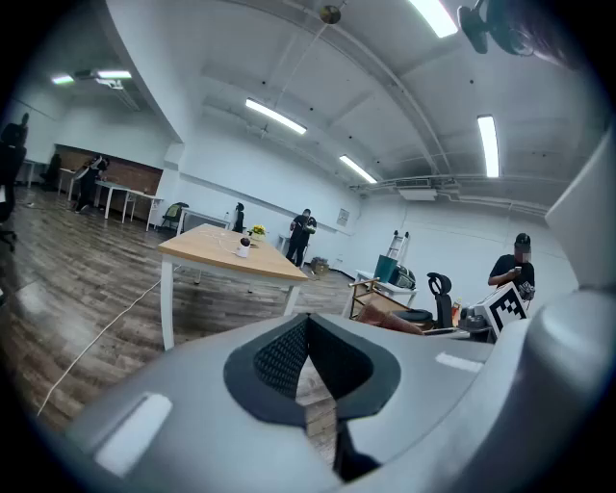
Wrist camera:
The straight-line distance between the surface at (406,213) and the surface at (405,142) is 196 centimeters.
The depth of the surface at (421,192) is 280 centimeters.
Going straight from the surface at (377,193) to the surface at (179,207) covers 579 centimeters.
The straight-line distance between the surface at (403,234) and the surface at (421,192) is 124 centimeters.
